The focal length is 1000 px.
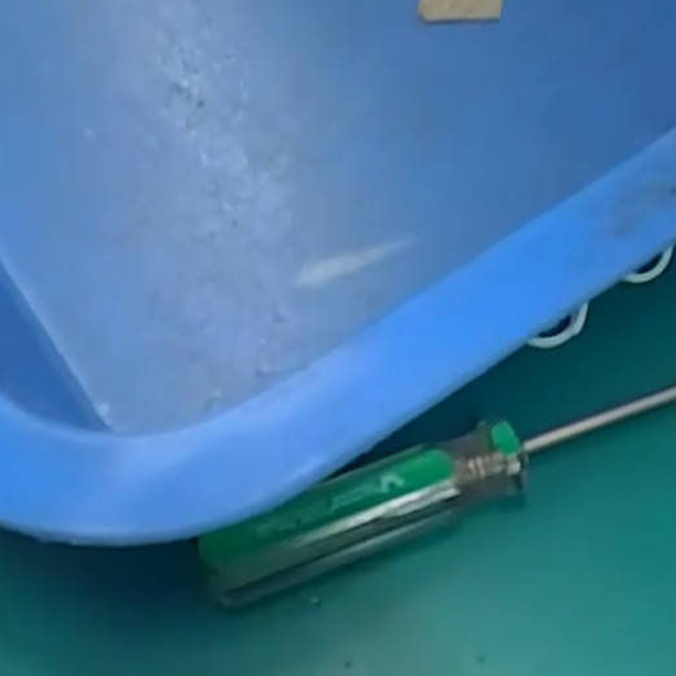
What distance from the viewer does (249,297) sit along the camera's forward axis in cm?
20.1

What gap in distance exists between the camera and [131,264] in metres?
0.206

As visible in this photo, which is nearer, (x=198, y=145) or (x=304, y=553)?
(x=304, y=553)

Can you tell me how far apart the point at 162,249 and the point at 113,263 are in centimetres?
1.1

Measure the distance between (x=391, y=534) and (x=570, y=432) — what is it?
1.44 inches

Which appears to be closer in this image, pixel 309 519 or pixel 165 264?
pixel 309 519

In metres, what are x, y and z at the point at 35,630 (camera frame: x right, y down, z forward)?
(-0.052, 0.050, 0.171)

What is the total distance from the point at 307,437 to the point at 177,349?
6.0 cm

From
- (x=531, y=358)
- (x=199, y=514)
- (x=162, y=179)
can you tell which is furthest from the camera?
(x=162, y=179)

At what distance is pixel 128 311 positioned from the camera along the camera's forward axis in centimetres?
20.0

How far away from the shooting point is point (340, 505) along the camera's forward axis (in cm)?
16.4

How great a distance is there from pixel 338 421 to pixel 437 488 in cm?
2.9

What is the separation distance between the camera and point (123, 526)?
140 millimetres

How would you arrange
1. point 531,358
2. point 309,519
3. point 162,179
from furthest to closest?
point 162,179 > point 531,358 > point 309,519

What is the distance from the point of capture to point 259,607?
165 millimetres

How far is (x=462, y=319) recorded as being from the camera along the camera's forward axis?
152 millimetres

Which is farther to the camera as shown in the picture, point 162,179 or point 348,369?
point 162,179

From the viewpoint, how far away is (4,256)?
0.209 m

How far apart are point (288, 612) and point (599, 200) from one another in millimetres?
84

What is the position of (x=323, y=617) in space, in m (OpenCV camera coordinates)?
(-0.002, 0.047, 0.167)

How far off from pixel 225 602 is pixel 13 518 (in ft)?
0.132

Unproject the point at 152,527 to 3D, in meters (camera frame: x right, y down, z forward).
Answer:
(-0.026, 0.027, 0.140)

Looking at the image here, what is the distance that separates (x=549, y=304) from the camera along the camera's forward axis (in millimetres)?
154
